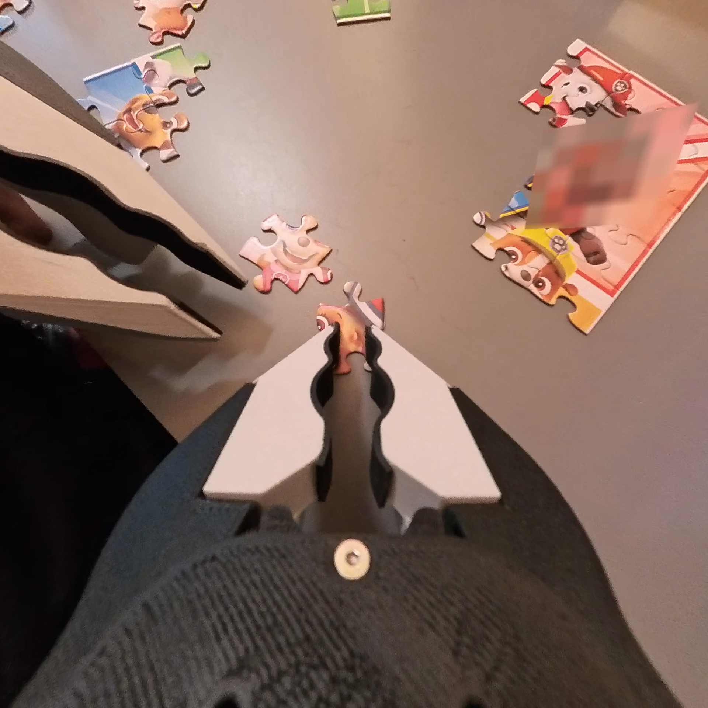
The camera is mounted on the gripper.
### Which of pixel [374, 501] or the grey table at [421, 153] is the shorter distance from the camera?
Pixel [374, 501]

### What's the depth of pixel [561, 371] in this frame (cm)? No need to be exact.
15 centimeters

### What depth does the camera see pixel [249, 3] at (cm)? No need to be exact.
20 centimeters

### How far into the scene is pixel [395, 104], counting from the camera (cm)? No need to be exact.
19 centimeters

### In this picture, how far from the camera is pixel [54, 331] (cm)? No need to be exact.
16 centimeters

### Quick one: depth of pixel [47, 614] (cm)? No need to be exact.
14 centimeters

